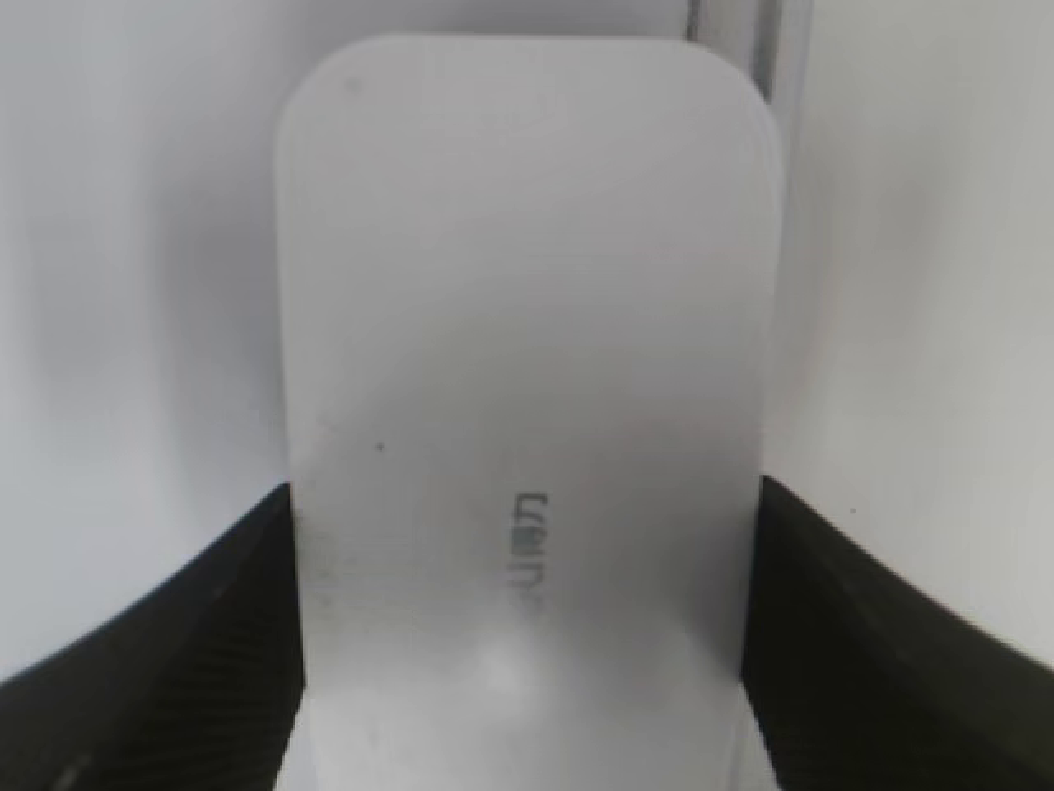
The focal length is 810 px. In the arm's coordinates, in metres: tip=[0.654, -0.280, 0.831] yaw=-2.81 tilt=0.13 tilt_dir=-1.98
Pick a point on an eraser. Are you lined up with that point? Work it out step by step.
Eraser: pixel (527, 365)
Where the gripper would land: (523, 535)
Gap right in the picture ~ -0.001 m
Gap up in the picture ~ 0.032 m
Picture right, in the arm's axes = (cos(yaw), sin(yaw)) = (cos(-2.81), sin(-2.81)) = (-0.946, -0.326)
Picture up, in the arm's axes = (-sin(yaw), cos(yaw)) = (0.326, -0.946)
Move = gap right * picture right + gap up * picture up = -0.001 * (-0.946, -0.326) + 0.032 * (0.326, -0.946) = (0.011, -0.030) m
Target = tip + move = (0.654, -0.280) + (0.011, -0.030) = (0.665, -0.310) m
Length of the move = sqrt(0.011**2 + (-0.030)**2) = 0.032 m
Lined up (within 0.02 m)? 0.032 >= 0.02, so no
